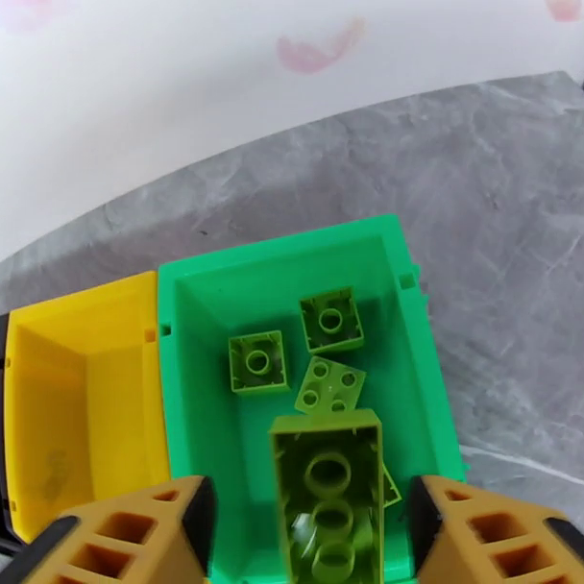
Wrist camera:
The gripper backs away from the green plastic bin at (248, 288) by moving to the right.
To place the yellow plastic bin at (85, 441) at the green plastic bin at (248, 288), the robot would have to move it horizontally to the right in the image.
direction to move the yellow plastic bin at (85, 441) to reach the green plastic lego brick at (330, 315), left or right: right
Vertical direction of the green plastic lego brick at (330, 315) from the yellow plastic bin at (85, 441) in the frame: up
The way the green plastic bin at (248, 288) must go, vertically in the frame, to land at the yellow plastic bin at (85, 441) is down.
